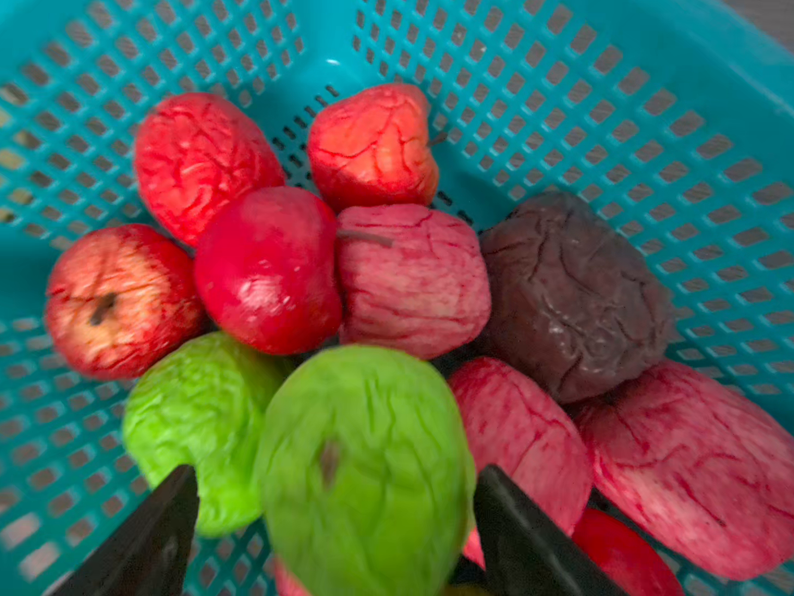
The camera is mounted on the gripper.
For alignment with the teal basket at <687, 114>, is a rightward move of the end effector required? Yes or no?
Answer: Yes
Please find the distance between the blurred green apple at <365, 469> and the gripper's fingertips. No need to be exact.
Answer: Estimated at 2cm.
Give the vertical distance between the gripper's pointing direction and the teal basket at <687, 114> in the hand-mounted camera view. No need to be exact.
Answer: Looks like 8cm up.
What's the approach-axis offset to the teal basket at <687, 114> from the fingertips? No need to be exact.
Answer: 6cm.
